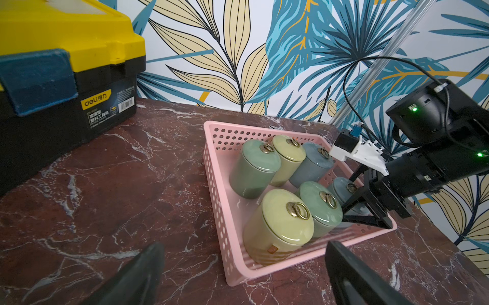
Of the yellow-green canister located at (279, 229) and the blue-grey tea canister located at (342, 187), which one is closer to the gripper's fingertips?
the yellow-green canister
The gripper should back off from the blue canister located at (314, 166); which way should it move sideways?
left
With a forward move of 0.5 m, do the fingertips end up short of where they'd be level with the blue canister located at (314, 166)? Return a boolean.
false
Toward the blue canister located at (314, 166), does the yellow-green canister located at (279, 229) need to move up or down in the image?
up
